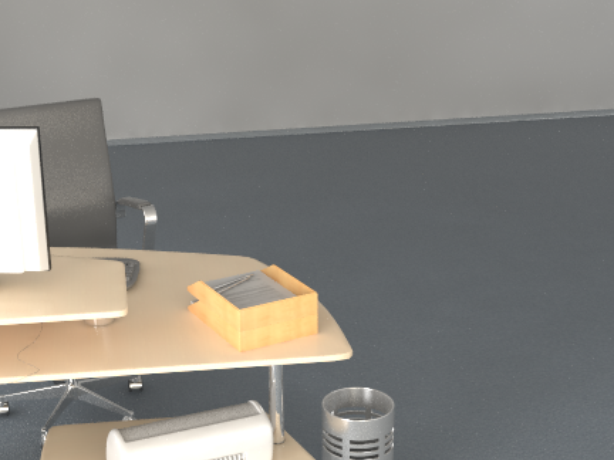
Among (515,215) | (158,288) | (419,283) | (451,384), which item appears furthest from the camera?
(515,215)

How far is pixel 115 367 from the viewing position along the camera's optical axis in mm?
3087

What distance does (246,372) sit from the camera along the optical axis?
4.68 metres

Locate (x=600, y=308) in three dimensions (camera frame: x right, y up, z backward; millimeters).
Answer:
(1173, -320, -5228)

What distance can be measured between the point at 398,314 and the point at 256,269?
159 cm

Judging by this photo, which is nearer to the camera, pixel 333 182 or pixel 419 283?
pixel 419 283

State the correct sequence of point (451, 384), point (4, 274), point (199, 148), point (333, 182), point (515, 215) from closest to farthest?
point (4, 274)
point (451, 384)
point (515, 215)
point (333, 182)
point (199, 148)

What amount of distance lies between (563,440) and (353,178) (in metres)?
2.89

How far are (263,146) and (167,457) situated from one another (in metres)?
4.27

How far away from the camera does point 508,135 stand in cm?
761

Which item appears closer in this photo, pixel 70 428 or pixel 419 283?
pixel 70 428

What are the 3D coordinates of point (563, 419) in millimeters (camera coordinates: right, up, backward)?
(859, -642, -4358)

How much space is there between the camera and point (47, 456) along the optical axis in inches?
140

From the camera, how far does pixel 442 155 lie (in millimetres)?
7250

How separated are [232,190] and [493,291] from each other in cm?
181

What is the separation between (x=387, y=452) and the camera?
3.79 metres

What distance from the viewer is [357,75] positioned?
7.68 metres

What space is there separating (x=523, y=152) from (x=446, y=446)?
11.1ft

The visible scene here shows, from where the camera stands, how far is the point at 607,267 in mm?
5644

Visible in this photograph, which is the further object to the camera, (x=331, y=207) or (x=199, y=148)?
(x=199, y=148)

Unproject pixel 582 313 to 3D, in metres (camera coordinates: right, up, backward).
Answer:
(1.09, -0.33, -5.19)

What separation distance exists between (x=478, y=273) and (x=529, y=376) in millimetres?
1000

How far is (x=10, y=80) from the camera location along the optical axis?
24.1 ft
